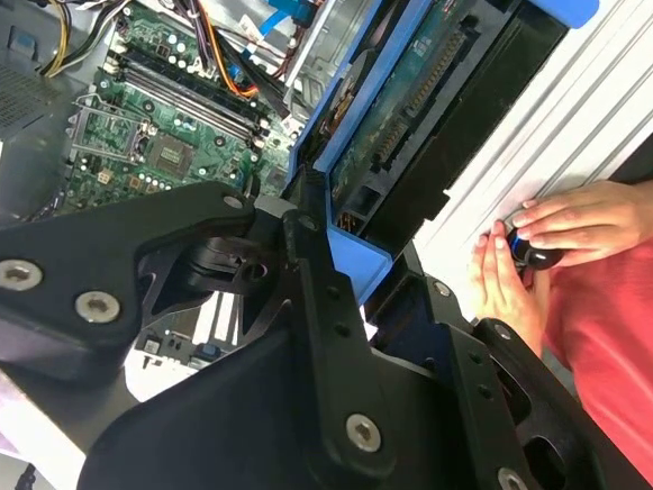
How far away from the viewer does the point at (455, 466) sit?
76 millimetres

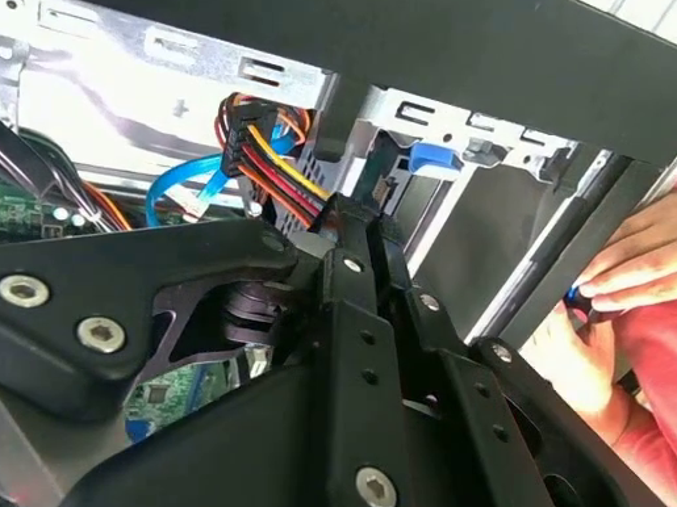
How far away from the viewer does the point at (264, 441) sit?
73 millimetres

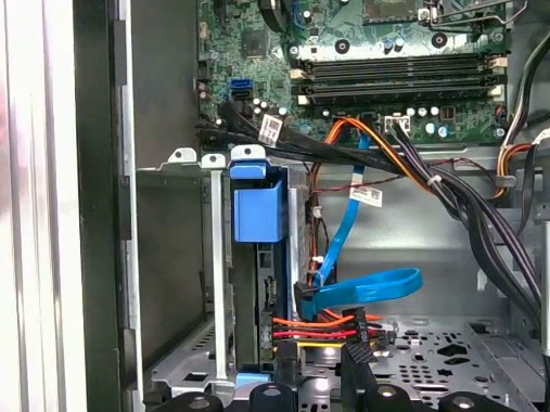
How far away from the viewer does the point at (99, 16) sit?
208 millimetres

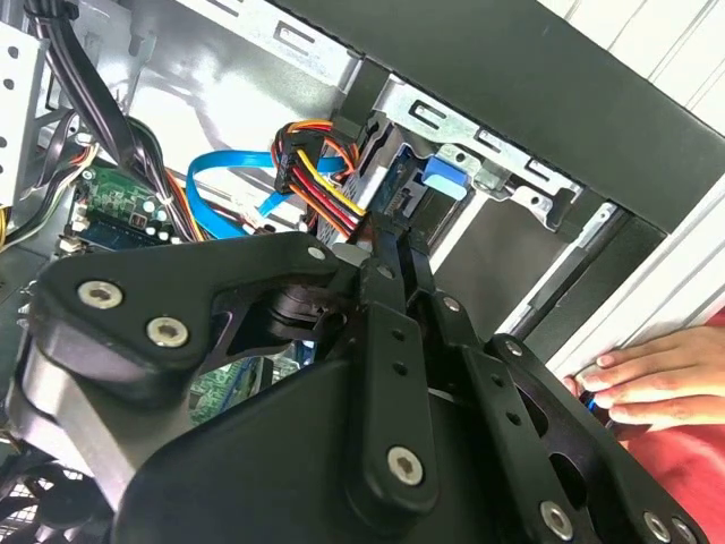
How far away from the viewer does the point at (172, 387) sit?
70 millimetres

